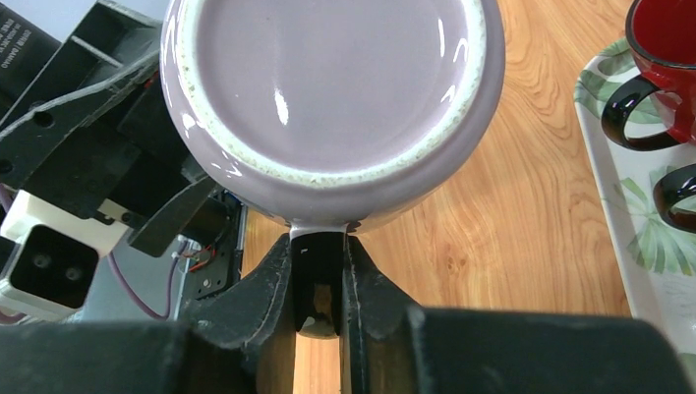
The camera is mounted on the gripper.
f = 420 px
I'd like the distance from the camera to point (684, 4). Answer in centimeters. 25.1 centimeters
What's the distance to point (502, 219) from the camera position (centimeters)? 33.8 centimeters
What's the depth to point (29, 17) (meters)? 0.624 meters
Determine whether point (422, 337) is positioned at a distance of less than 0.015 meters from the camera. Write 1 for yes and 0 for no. 0
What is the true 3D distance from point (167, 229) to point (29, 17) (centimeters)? 63.2 centimeters
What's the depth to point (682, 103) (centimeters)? 23.1 centimeters
